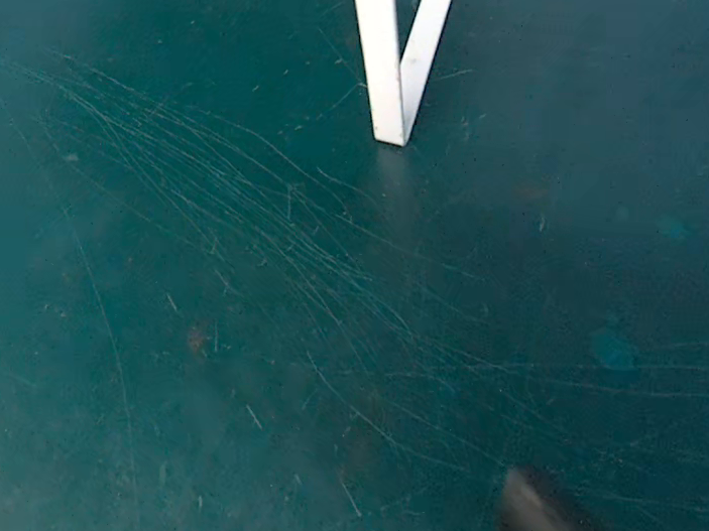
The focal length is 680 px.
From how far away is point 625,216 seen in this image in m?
0.277

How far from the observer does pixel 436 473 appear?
9.90 inches

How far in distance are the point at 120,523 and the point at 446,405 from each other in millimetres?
121

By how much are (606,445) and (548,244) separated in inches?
2.51

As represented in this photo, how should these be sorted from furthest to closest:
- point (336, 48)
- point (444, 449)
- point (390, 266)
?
point (336, 48) > point (390, 266) > point (444, 449)

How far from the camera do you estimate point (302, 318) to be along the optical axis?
0.270 m

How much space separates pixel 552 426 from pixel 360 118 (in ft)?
0.417

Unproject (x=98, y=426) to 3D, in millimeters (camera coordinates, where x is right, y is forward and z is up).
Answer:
(-99, 259, -57)

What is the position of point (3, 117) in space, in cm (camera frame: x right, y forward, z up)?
(-17.7, 30.8, 6.8)

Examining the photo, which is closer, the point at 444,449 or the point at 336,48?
the point at 444,449

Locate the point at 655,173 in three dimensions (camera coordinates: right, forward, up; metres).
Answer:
(0.105, 0.282, 0.035)

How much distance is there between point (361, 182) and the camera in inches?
11.28

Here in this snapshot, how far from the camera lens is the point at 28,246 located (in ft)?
0.934

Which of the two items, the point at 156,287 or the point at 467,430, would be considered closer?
the point at 467,430

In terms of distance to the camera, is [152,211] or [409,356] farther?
[152,211]

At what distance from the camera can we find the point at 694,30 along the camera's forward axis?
301mm

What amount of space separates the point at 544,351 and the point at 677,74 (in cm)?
11.9

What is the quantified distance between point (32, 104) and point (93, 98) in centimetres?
3.4

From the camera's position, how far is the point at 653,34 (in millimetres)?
301

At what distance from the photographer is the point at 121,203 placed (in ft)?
0.950

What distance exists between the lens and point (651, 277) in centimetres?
27.0

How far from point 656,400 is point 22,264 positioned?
24.1 centimetres

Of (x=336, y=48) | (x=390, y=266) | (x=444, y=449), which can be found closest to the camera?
(x=444, y=449)
